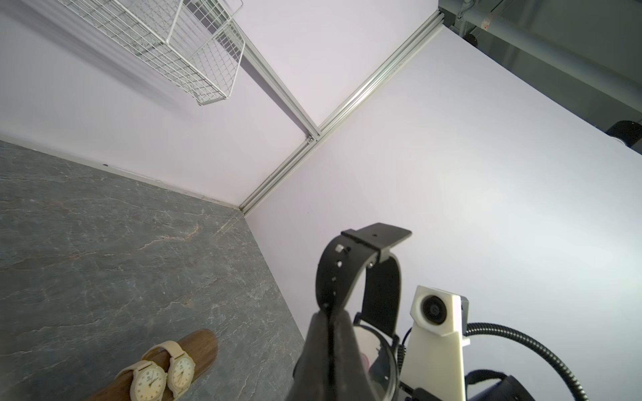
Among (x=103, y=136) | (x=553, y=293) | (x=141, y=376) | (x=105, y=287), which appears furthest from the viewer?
(x=553, y=293)

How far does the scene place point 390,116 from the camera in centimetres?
76.0

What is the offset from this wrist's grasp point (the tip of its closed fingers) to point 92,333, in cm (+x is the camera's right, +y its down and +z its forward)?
(-30.0, 11.5, 19.6)

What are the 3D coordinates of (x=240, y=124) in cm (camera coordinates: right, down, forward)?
(-23.6, -19.5, 63.9)

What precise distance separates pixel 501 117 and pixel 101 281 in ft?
3.106

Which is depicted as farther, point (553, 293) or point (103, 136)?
point (553, 293)

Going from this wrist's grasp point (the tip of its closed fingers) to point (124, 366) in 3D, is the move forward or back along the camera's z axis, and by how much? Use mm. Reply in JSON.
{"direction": "forward", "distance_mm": 200}

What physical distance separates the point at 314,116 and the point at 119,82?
19.47 inches

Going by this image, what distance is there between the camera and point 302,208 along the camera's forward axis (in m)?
0.799

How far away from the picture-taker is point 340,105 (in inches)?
31.75

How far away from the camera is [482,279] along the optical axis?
0.569m

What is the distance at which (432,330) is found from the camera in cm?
16.7

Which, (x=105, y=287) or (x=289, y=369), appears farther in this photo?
(x=289, y=369)

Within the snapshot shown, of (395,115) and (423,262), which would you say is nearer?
(423,262)

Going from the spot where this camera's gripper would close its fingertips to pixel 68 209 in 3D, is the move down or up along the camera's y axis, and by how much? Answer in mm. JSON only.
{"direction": "up", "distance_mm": 32}

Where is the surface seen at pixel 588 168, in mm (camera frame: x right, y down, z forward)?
(635, -65, 539)

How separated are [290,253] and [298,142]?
373mm

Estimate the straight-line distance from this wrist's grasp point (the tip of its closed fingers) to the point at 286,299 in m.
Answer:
0.683

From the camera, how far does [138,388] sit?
0.724 feet

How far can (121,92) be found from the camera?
436mm

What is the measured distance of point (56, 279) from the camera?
298mm

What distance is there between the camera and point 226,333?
448mm

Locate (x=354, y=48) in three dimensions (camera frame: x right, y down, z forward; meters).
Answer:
(0.091, -0.416, 0.671)

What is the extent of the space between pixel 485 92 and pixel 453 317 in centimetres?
73.7

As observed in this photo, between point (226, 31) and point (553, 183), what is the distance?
81.1 centimetres

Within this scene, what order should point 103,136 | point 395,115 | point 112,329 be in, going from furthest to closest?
point 395,115
point 103,136
point 112,329

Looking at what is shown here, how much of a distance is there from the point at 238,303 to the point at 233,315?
32mm
